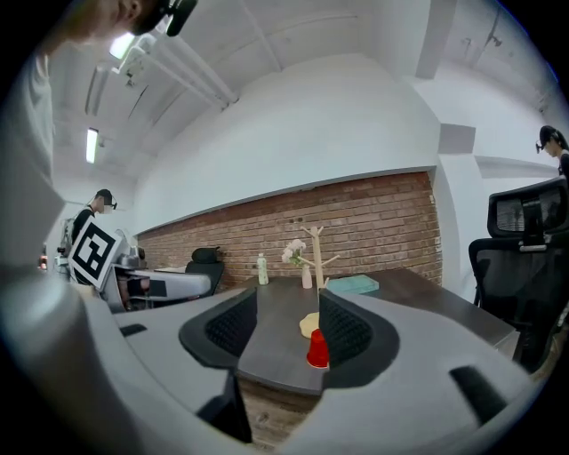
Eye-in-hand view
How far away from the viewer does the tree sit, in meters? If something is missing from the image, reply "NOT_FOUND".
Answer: 0.407 meters
